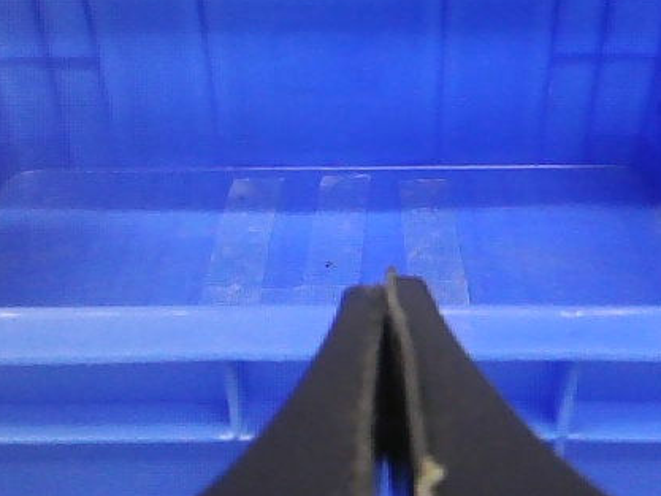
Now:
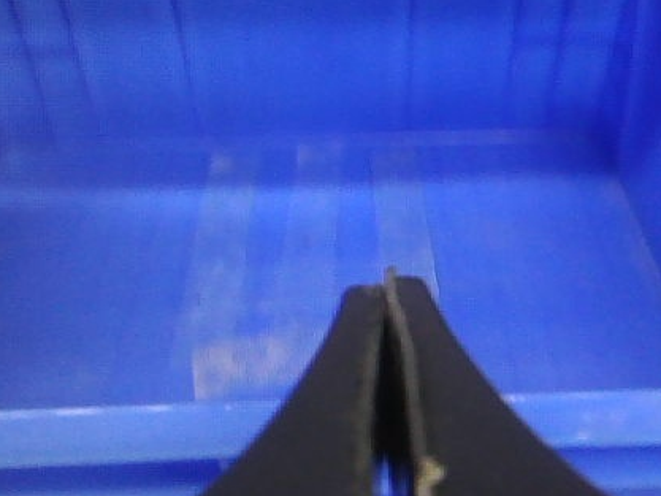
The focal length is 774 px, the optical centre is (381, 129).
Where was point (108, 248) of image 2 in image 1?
[117, 261]
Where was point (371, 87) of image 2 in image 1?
[400, 107]
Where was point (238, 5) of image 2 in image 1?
[265, 13]
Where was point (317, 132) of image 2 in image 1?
[343, 156]
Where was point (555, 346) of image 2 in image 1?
hidden
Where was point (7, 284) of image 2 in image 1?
[6, 294]
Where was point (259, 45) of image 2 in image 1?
[285, 57]
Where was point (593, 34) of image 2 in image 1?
[634, 49]
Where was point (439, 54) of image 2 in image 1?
[472, 70]
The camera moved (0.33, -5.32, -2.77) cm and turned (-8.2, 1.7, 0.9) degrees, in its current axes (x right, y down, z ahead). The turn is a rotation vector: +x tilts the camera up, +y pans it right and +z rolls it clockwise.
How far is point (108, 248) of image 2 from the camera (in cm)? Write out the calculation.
Match in image 1: (117, 261)
Lens distortion: small
With the camera's turn undone = (117, 261) rotated by (8.2, -1.7, -0.9) degrees = (96, 154)
Shift in y = 154 − 248 = -94 px
Pixels from centre = 154 − 129 = 25 px
Depth = (focal length × move down − pixels from centre × move ahead) ÷ shift = (774 × (-5.32) − 25 × (-2.77)) ÷ (-94) = (-4117.68 − (-69.25)) ÷ (-94) = -4048.43 ÷ (-94) = 43.1 cm
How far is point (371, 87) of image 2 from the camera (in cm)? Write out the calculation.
Match in image 1: (400, 107)
Lens distortion: small
With the camera's turn undone = (400, 107) rotated by (8.2, -1.7, -0.9) degrees = (376, -5)
Shift in y = -5 − 87 = -92 px
Pixels from centre = -5 − 129 = -134 px
Depth = (focal length × move down − pixels from centre × move ahead) ÷ shift = (774 × (-5.32) − (-134) × (-2.77)) ÷ (-92) = (-4117.68 − 371.18) ÷ (-92) = -4488.86 ÷ (-92) = 48.8 cm
